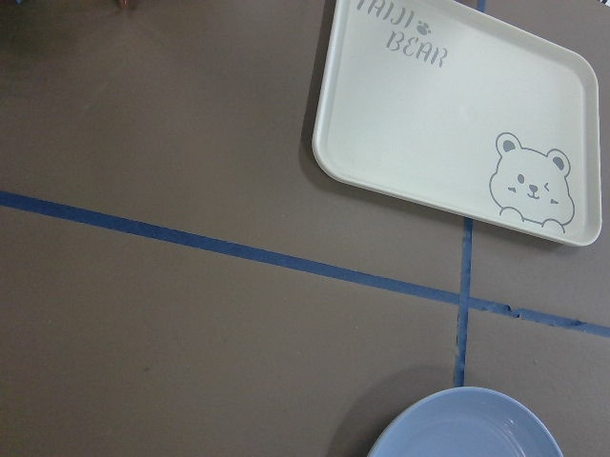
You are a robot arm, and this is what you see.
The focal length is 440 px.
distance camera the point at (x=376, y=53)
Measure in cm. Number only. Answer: 42
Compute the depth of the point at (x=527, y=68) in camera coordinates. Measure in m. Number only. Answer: 0.47
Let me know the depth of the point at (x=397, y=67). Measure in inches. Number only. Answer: 17
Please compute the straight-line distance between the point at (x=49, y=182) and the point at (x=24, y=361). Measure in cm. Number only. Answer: 12
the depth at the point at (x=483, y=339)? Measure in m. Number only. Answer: 0.39
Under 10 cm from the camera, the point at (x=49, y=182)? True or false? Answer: False.
